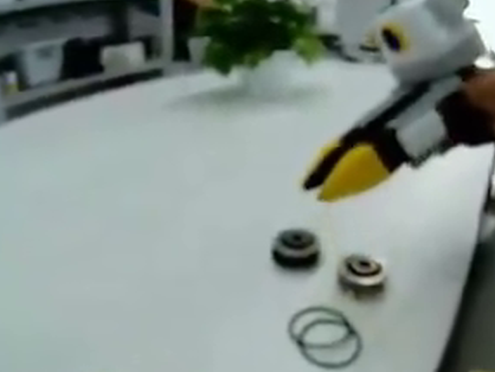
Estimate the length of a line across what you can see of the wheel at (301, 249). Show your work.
Real size ≈ 4.0 cm
Opposite edges: (272, 249), (319, 249)
Size in pixels = 319 − 272 = 47 px
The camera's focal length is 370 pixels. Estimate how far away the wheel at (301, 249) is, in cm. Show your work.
Distance = focal length × real size / size in pixels = 370 × 4.0 / 47 = 31.5 cm
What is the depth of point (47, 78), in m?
1.931
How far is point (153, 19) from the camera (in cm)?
270.0
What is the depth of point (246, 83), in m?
0.941
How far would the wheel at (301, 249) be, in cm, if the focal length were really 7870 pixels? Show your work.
Distance = focal length × real size / size in pixels = 7870 × 4.0 / 47 = 669.8 cm
